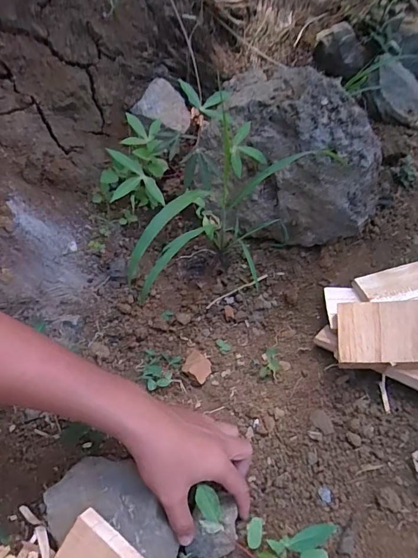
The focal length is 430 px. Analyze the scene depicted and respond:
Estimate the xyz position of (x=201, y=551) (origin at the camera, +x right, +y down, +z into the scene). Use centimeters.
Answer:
(-0.8, 27.5, 43.5)

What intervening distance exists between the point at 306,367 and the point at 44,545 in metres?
0.362

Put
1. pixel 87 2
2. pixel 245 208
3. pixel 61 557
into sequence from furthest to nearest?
1. pixel 87 2
2. pixel 245 208
3. pixel 61 557

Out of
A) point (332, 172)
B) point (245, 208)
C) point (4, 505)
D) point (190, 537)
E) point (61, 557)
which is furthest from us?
point (245, 208)

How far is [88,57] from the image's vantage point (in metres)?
0.705

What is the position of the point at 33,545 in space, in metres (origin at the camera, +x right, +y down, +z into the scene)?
(-0.182, 0.277, 0.449)

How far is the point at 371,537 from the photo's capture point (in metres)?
0.423

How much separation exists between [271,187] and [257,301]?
163 millimetres

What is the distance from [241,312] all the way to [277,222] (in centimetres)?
13.8

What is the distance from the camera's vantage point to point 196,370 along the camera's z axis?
1.837ft

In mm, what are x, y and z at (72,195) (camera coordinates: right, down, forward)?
(-215, -131, 677)

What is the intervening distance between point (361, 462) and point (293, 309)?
0.706 ft

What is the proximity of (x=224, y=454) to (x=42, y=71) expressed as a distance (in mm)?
621

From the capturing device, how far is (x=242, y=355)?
0.589 metres

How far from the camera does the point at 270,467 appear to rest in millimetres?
503

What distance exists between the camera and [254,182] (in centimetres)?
54.3

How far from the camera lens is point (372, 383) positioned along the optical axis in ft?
1.766

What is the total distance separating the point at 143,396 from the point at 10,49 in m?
0.570

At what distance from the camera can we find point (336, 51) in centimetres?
81.7

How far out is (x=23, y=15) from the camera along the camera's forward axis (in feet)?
2.173

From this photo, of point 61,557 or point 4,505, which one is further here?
point 4,505

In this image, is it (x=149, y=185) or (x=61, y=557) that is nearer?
(x=61, y=557)

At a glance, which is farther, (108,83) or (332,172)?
(108,83)
